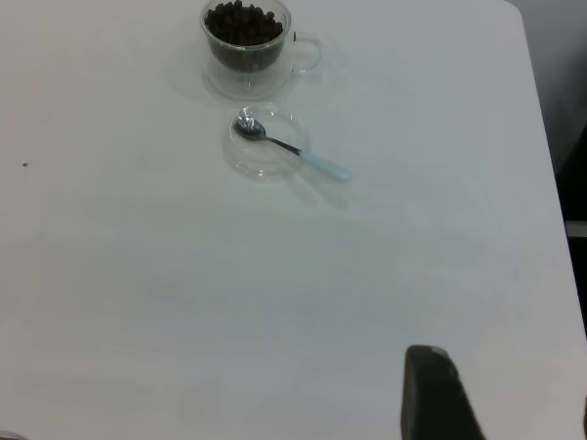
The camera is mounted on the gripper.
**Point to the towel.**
No towel in view, so I can't say.

**Quick one: depth of the spot at pixel 188,90? Reply in plain English.**
That's 0.618 m.

